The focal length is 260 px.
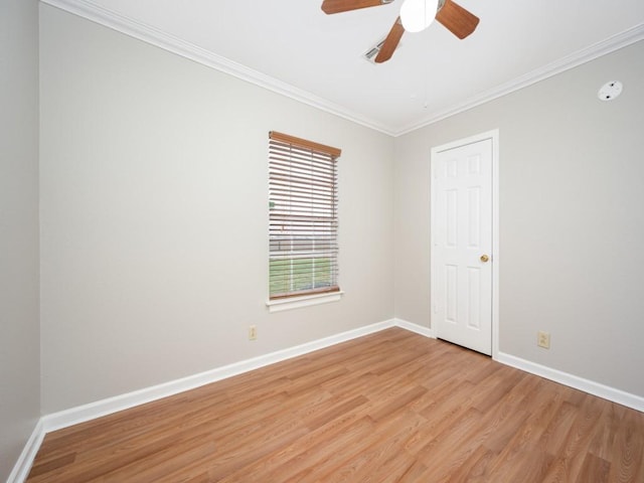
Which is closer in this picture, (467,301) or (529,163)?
(529,163)

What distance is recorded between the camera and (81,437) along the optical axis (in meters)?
1.54

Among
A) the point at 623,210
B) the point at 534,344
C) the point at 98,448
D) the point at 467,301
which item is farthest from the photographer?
the point at 467,301

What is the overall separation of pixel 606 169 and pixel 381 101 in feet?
6.54

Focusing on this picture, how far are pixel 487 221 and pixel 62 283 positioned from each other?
11.5 ft

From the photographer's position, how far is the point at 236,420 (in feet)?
5.59

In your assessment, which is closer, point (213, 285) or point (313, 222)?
point (213, 285)

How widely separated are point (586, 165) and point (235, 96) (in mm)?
2940

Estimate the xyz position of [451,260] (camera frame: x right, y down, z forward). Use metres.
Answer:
(1.47, 0.21, 2.94)

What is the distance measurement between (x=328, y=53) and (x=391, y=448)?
110 inches

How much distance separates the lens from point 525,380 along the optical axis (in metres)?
2.19

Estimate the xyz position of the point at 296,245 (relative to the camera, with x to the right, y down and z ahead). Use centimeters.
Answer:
(-26, 4, 263)

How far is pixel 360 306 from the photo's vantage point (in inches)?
125

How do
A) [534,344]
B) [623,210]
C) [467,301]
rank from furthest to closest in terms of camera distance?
[467,301], [534,344], [623,210]

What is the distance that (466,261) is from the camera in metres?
2.81

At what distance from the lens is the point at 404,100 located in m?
2.79

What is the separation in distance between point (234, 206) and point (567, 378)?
123 inches

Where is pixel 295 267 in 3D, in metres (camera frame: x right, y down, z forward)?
(-0.27, 0.26, 2.63)

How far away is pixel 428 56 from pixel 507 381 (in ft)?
9.16

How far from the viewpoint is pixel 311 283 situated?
109 inches

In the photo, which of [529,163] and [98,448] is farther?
[529,163]

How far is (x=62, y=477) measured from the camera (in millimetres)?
1284

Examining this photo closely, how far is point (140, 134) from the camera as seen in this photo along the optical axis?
185 centimetres
